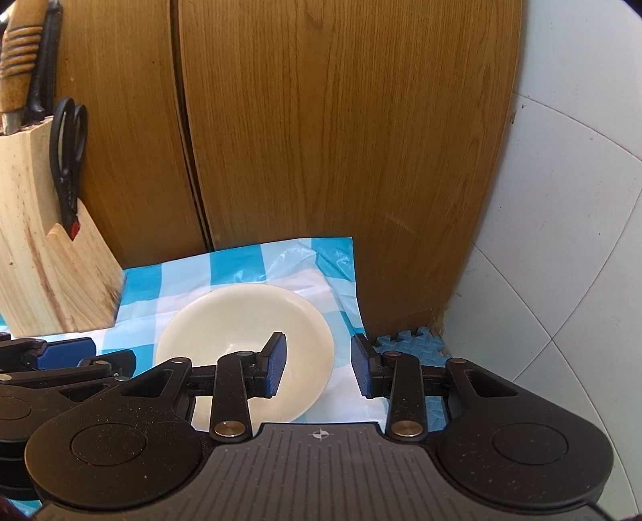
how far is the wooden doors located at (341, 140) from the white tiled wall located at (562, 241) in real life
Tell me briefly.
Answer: I'd say 0.278 m.
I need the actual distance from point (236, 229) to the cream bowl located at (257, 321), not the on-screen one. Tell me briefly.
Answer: Straight line: 0.126 m.
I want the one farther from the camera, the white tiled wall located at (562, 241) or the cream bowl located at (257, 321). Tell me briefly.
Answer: The white tiled wall sits farther back.
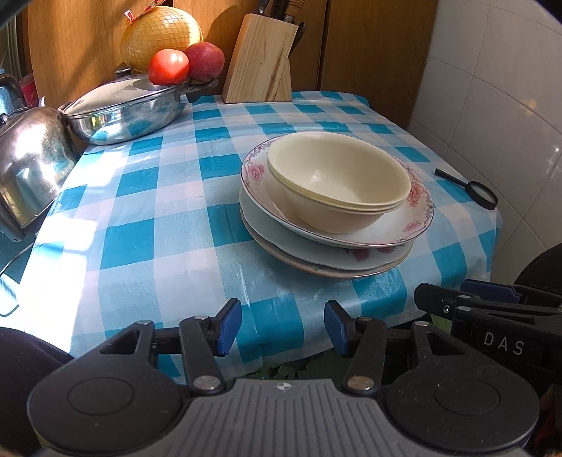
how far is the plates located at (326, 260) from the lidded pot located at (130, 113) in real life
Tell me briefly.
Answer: I'd say 0.369 m.
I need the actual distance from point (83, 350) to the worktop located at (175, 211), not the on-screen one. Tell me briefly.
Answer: Straight line: 0.166 m.
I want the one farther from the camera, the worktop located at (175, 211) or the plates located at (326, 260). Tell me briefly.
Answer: The worktop sits farther back.
